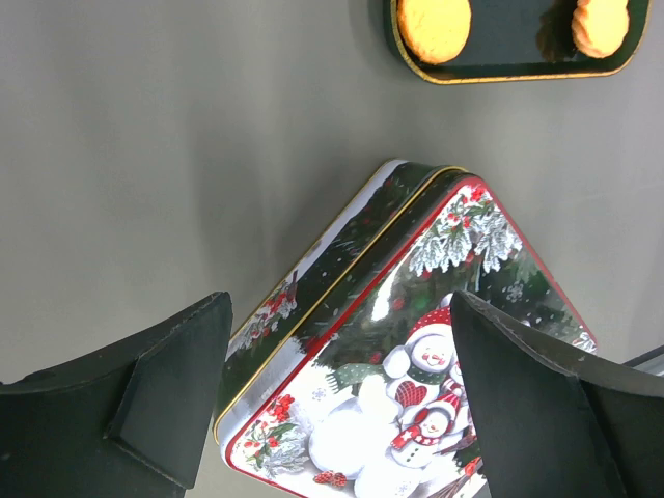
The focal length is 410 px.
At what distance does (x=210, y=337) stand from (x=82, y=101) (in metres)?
0.11

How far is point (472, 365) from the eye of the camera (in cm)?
12.5

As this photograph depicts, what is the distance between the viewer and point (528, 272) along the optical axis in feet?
0.67

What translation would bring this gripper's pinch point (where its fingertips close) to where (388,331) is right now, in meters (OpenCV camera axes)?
(0.022, 0.017, 0.031)

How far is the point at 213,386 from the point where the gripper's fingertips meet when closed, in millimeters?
52

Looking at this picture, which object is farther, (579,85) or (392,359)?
(579,85)

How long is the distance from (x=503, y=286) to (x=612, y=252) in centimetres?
21.3

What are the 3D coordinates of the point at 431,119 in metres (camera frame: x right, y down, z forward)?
(0.054, -0.075, 0.232)

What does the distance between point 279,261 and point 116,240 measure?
3.10 inches

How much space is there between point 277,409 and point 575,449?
124mm

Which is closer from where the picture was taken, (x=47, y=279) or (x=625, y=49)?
(x=47, y=279)

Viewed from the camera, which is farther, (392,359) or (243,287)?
(243,287)

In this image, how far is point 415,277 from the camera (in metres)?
0.18

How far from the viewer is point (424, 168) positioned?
0.20 m

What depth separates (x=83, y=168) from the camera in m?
0.17

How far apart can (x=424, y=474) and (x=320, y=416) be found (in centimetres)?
8.6

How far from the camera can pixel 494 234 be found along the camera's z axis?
187 millimetres

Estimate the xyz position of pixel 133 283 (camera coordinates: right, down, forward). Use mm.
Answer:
(-97, 16, 191)

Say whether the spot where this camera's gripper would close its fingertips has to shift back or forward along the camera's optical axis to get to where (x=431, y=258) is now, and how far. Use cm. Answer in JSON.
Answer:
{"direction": "forward", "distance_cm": 2.8}

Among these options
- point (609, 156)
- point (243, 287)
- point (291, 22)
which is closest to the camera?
point (291, 22)

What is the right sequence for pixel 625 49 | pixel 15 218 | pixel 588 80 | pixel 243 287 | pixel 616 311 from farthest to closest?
1. pixel 616 311
2. pixel 588 80
3. pixel 625 49
4. pixel 243 287
5. pixel 15 218

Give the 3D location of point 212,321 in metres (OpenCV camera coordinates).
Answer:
(-0.040, 0.023, 0.129)

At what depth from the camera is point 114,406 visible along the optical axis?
0.07 meters

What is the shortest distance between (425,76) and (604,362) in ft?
0.52

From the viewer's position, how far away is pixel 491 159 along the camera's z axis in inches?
10.20

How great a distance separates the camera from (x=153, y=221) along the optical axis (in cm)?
18.7

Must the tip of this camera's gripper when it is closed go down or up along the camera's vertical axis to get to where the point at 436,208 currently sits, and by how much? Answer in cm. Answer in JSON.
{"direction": "up", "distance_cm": 3.7}
